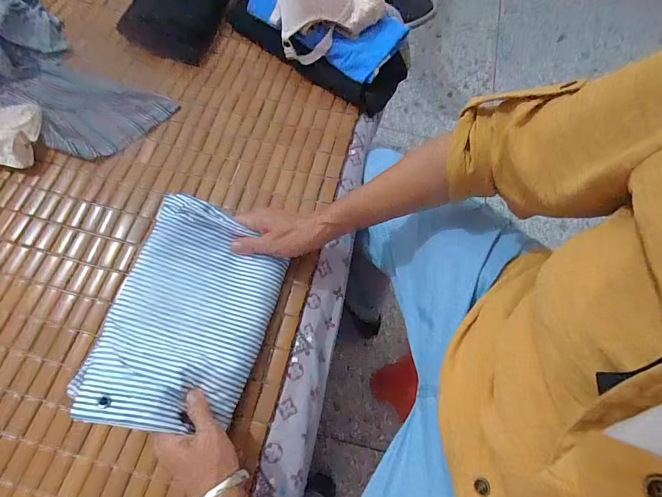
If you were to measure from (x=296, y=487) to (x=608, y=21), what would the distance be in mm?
1899

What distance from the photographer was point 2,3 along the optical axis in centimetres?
58.6

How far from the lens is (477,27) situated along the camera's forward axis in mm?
1369

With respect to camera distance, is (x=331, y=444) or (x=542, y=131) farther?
(x=331, y=444)

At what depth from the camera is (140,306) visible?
0.40m

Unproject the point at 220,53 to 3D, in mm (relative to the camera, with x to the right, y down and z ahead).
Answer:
(-194, -344, 659)

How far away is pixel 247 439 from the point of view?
414 millimetres

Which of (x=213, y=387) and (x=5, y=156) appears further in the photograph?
(x=5, y=156)

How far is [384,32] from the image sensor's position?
23.77 inches

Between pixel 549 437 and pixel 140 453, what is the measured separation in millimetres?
411

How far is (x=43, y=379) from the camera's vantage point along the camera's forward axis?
0.44 metres

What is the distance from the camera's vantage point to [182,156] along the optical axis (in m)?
0.56

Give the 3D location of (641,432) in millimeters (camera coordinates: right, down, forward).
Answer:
(129, 76, 155)

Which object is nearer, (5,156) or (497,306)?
(497,306)

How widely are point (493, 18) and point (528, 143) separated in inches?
54.79

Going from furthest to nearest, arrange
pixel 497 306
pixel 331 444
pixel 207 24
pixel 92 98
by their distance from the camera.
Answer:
pixel 331 444, pixel 207 24, pixel 92 98, pixel 497 306

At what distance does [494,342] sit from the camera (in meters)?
0.33

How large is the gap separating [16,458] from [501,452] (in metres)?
0.49

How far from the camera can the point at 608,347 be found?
0.21 meters

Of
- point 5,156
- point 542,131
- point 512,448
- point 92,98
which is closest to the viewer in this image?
point 512,448

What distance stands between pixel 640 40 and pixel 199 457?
2092 millimetres

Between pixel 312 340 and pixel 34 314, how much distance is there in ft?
1.17

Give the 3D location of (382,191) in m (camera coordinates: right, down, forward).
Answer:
(0.057, -0.065, 0.419)
